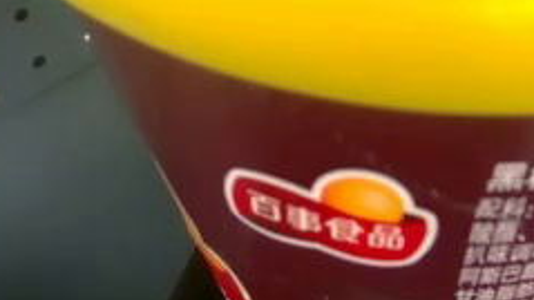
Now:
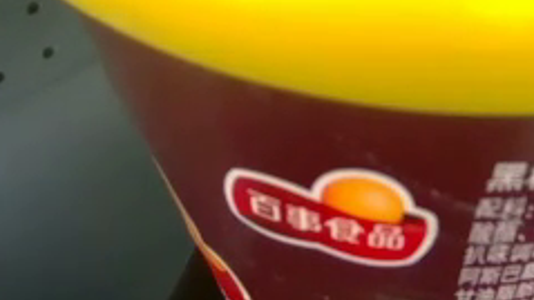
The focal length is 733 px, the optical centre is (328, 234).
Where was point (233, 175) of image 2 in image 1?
on the gripper
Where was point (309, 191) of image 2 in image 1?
on the gripper
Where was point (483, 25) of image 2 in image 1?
on the gripper
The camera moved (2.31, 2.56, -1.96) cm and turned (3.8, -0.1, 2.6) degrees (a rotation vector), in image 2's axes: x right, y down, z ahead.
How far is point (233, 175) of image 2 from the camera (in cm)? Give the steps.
Match in image 1: it moves with the camera, so can't triangulate
Estimated depth ≈ 5.1 cm
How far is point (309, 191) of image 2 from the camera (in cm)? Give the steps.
Match in image 1: it moves with the camera, so can't triangulate
Estimated depth ≈ 4.9 cm
